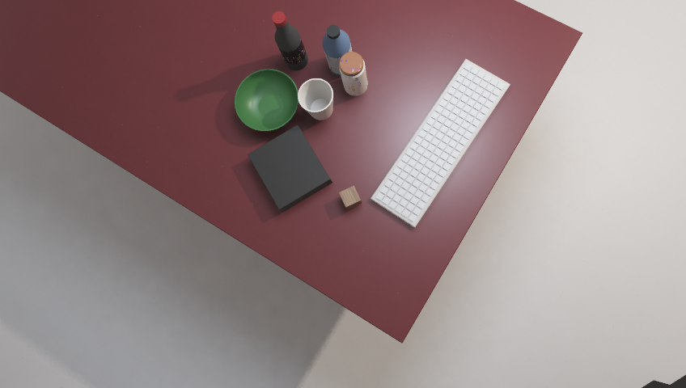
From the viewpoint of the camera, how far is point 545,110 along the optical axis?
2.08 metres

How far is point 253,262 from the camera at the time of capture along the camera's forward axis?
208.1 centimetres

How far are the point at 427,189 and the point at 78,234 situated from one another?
55.48 inches

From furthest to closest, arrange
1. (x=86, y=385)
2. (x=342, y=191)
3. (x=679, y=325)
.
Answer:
(x=86, y=385), (x=679, y=325), (x=342, y=191)

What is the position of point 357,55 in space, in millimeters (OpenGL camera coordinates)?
(35, 327, -1381)

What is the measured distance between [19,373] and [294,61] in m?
1.55

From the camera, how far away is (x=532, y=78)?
147.3 centimetres

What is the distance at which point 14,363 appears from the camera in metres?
2.10

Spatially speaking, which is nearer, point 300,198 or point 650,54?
point 300,198

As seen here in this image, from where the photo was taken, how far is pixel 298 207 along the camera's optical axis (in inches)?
57.91

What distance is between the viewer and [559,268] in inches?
77.53

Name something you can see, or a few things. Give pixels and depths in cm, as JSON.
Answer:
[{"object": "keyboard", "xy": [440, 142], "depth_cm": 144.8}, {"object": "bowl", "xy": [266, 100], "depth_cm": 153.1}, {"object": "bottle", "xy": [290, 43], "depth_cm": 139.8}, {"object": "block", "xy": [350, 197], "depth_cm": 142.1}]

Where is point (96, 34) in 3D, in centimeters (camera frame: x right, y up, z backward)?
(-68.4, 44.3, -162.6)

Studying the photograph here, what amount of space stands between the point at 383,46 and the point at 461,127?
29.9 cm

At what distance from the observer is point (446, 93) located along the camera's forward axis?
1.47 m

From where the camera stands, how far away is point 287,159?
1453mm

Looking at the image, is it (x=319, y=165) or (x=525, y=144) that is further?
(x=525, y=144)

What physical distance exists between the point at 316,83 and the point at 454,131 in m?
0.36
